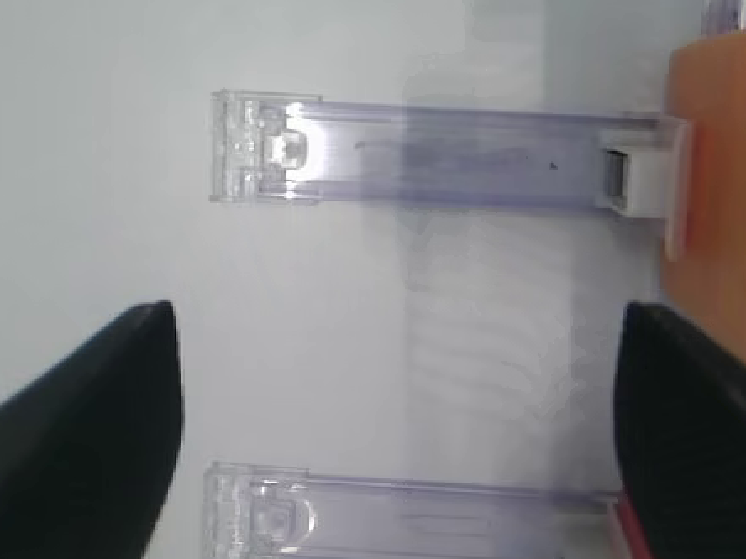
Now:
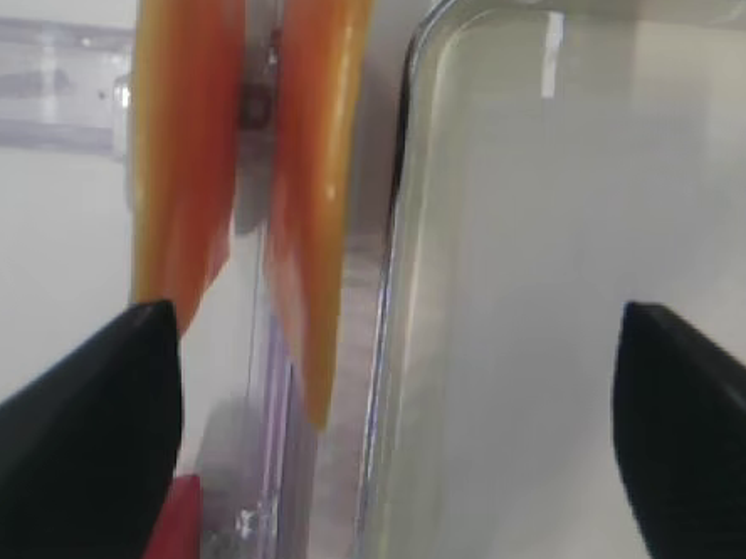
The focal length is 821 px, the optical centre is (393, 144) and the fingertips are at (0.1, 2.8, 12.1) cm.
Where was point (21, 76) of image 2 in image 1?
[493, 154]
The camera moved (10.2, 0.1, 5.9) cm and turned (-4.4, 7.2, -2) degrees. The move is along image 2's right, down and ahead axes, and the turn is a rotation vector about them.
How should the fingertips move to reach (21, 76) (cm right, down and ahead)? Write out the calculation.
Match in image 1: (493, 154)
Lens distortion: small
Corrected for the turn = (493, 154) rotated by (4.4, -7.2, 2) degrees = (390, 93)
Shift in x = 390 − 21 = 369 px
Pixels from centre = 390 − 393 = -3 px
Depth = (focal length × move right − pixels from centre × move ahead) ÷ shift = (821 × 10.2 − (-3) × 5.9) ÷ 369 = (8374.2 − (-17.7)) ÷ 369 = 8391.9 ÷ 369 = 22.7 cm
Right of the camera = (x − centre x) × depth ÷ focal length = (21 − 393) × 22.7 ÷ 821 = -10.3 cm
Down from the camera = (y − centre y) × depth ÷ focal length = (76 − 144) × 22.7 ÷ 821 = -1.9 cm
Offset = (right, down, depth) − fingertips = (-10.3, -1.9, 22.7) − (0.1, 2.8, 12.1) = (-10.4, -4.7, 10.6) cm
Between the fingers? no
